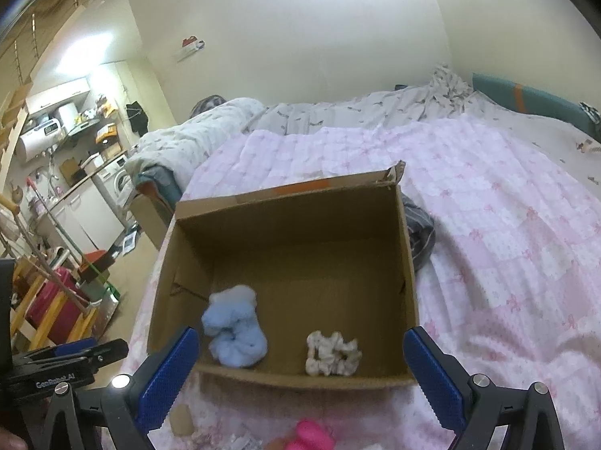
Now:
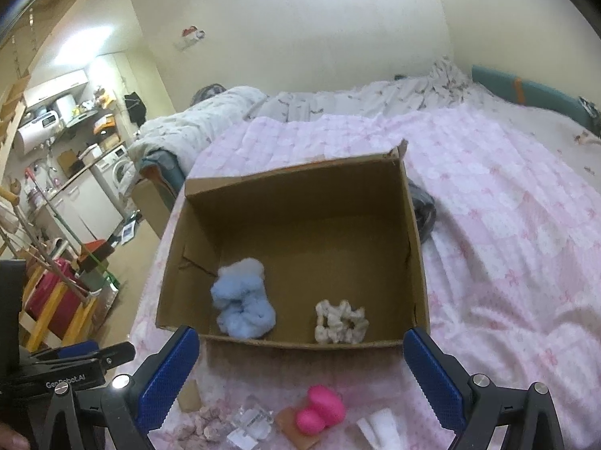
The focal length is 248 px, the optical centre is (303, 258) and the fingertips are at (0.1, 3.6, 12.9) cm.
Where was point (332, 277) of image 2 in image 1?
[325, 306]
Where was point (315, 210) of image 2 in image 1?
[309, 235]
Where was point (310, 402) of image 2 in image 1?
[299, 434]
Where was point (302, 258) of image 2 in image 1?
[295, 285]
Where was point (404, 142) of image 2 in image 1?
[401, 163]
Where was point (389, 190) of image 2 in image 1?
[385, 215]
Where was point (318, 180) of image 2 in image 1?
[310, 206]
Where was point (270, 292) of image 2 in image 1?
[262, 319]
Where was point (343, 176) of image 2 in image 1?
[338, 202]
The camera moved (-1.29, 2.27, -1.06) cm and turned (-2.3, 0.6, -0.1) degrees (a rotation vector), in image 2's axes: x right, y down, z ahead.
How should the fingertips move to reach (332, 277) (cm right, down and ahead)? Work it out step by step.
Same point in image 1: (325, 306)
Lens distortion: small
Without the rotation = (325, 306) rotated by (2.3, -0.6, 0.1) degrees = (322, 296)
Disparity in y = 296 − 277 = 19 px
Pixels from centre = 296 − 258 = 38 px
Depth = (focal length × move down − pixels from centre × move ahead) / disparity = (248 × 2.27 − 38 × (-1.06)) / 19 = (562.96 − (-40.28)) / 19 = 603.24 / 19 = 31.7 cm
Right of the camera = (x − centre x) × depth / focal length = (332 − 303) × 31.7 / 248 = 3.7 cm
Down from the camera = (y − centre y) × depth / focal length = (277 − 258) × 31.7 / 248 = 2.4 cm
From the fingertips = (right, down, depth) − fingertips = (3.7, 2.4, 31.7) − (0.1, 3.6, 12.9) = (3.6, -1.2, 18.8) cm
Between the fingers? no
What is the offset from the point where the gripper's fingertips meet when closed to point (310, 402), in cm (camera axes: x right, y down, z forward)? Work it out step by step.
Same point in image 1: (299, 434)
Lens distortion: too large to triangulate
Depth by eye ≈ 19.6 cm
Right of the camera ≈ 0.6 cm
Down from the camera ≈ 12.9 cm
From the fingertips = (right, down, depth) − fingertips = (0.6, 12.9, 19.6) − (0.1, 3.6, 12.9) = (0.5, 9.3, 6.7) cm
Between the fingers? no
